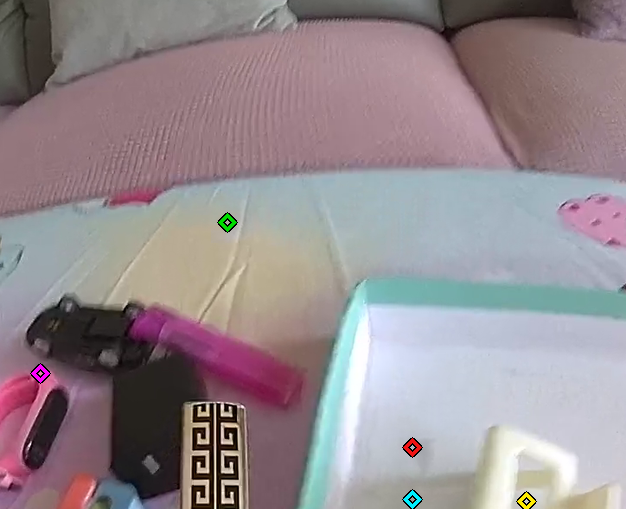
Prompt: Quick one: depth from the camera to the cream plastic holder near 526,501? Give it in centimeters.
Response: 14.5 cm

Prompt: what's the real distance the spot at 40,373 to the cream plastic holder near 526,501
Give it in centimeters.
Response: 22.2 cm

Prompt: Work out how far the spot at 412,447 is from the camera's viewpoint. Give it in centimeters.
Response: 19.3 cm

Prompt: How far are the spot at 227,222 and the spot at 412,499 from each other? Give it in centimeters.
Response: 21.5 cm

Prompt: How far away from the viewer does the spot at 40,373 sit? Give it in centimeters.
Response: 23.1 cm

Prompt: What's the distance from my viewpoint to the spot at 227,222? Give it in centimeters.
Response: 33.9 cm

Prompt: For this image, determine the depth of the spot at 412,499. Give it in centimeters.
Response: 17.6 cm

